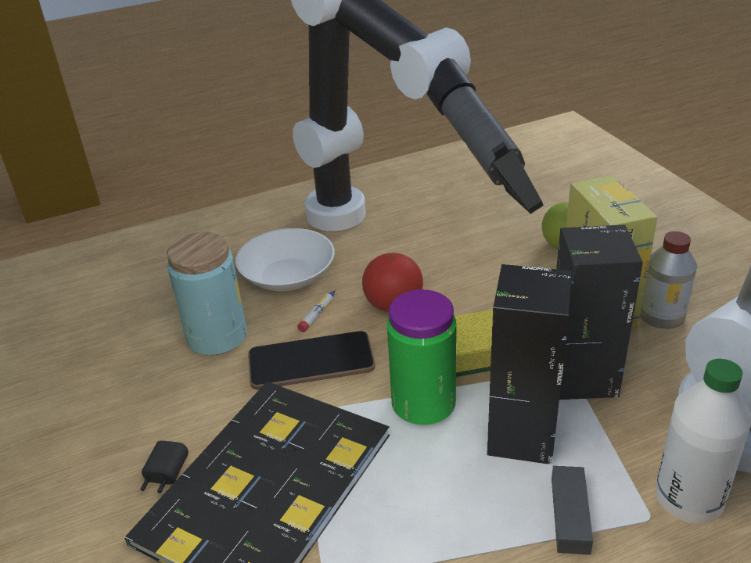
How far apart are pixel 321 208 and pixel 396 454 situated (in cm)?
47.5

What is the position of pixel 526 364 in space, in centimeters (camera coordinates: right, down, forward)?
(14.4, 8.0, 76.8)

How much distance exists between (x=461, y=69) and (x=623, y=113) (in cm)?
251.6

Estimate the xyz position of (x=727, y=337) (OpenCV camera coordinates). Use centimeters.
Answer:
(33.6, 5.3, 76.7)

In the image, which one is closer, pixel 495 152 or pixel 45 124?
pixel 495 152

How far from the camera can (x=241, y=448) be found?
2.841 feet

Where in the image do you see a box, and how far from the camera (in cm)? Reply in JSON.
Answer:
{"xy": [527, 361], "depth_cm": 76.5}

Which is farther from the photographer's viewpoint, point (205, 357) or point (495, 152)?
point (205, 357)

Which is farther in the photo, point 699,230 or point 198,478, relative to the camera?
point 699,230

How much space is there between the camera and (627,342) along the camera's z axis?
865 millimetres

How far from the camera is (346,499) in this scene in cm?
82.2

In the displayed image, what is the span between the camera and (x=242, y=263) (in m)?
1.13

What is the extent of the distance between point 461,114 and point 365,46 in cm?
327.7

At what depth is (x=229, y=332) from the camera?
1.00m

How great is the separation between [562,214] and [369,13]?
1.243ft

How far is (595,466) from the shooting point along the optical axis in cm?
83.8

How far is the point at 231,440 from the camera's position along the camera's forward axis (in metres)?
0.88

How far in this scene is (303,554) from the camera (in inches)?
30.19
